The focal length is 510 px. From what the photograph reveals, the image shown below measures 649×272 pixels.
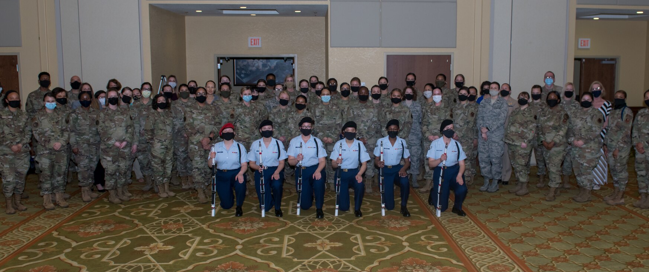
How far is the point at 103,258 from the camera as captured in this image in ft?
17.7

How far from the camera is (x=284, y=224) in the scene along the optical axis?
6617mm

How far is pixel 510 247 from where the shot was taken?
567cm

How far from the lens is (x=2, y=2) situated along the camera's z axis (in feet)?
33.9

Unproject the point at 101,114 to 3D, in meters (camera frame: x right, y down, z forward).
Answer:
(-3.35, -0.32, 7.64)

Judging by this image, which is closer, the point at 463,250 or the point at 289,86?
the point at 463,250

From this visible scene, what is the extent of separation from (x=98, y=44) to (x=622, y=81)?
14.0 meters

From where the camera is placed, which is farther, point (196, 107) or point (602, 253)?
point (196, 107)

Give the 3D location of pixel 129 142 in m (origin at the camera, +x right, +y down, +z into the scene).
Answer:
(-2.97, 0.10, 7.76)

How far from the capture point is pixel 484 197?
8043 millimetres

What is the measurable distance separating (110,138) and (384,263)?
4.64 m

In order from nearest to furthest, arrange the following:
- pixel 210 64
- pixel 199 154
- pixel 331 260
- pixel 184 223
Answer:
pixel 331 260 < pixel 184 223 < pixel 199 154 < pixel 210 64

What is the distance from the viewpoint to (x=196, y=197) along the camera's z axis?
8073mm

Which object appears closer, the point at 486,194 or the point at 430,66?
the point at 486,194

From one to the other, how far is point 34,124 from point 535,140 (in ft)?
25.5

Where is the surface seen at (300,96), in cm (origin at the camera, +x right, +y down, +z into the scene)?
(-39, -65, 834)

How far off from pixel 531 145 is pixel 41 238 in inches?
279

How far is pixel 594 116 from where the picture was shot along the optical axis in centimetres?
756

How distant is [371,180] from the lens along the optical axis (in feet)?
28.2

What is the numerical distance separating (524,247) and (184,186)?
5426 millimetres

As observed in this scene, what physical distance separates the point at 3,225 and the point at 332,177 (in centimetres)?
479

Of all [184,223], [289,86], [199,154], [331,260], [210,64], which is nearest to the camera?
[331,260]

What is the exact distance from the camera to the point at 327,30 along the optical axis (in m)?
11.4
